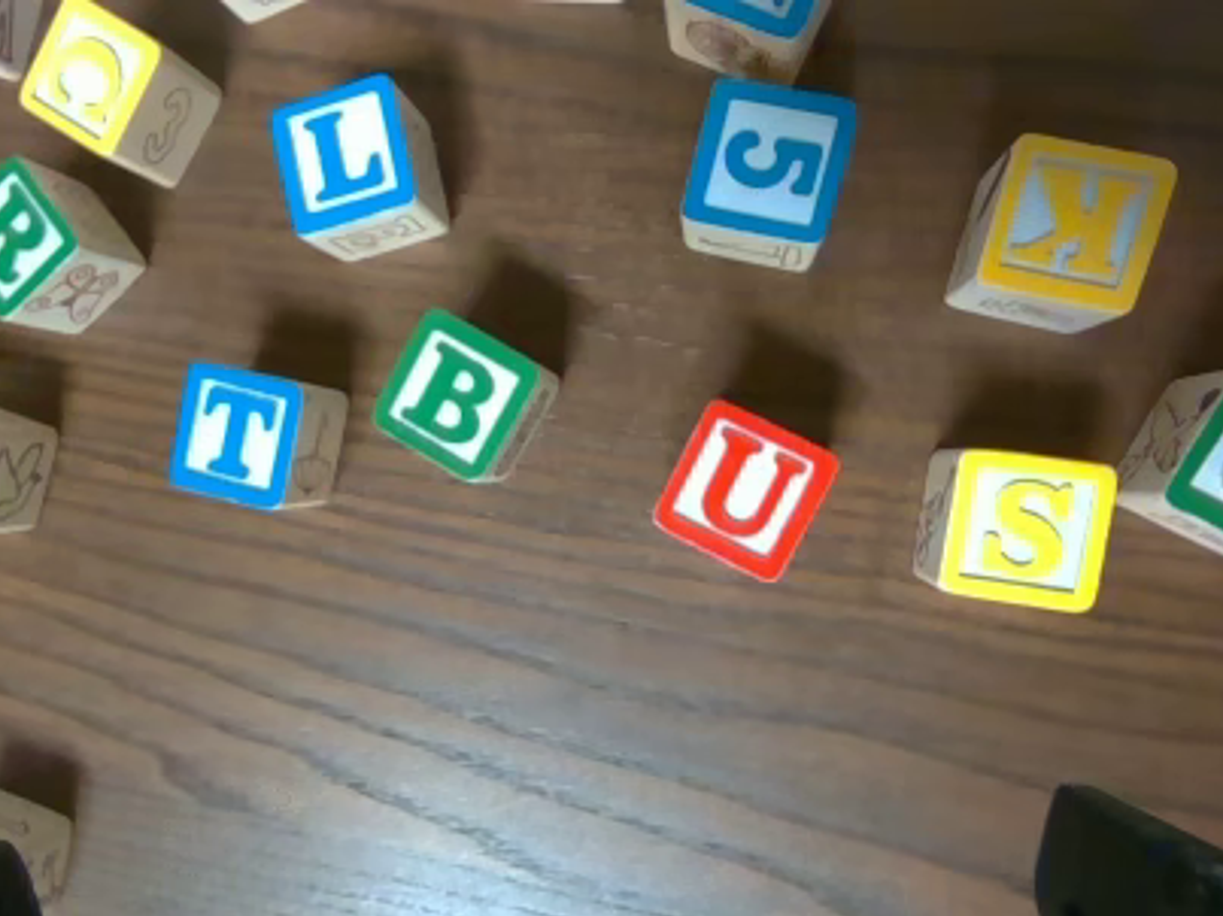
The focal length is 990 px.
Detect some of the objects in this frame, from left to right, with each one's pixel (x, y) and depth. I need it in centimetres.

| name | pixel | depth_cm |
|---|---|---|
| wooden alphabet block | [95, 77] | 23.3 |
| wooden alphabet block | [247, 438] | 23.1 |
| wooden alphabet block | [359, 171] | 22.0 |
| wooden alphabet block | [465, 401] | 21.9 |
| wooden alphabet block | [745, 489] | 20.8 |
| wooden alphabet block | [769, 165] | 20.2 |
| wooden alphabet block | [996, 526] | 19.8 |
| wooden alphabet block | [1060, 235] | 19.2 |

